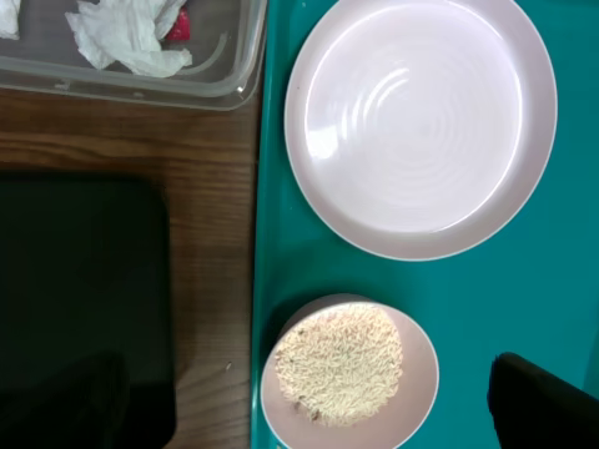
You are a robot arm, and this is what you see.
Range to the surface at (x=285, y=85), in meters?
Approximately 0.261 meters.

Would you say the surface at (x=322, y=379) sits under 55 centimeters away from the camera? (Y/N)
Y

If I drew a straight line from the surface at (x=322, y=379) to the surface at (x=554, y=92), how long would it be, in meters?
They're about 0.255 meters apart.

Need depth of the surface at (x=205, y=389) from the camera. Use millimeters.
Approximately 304 millimeters.

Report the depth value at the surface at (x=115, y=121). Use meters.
Around 0.260 meters.

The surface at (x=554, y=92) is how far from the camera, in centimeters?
26.8 centimeters or so.

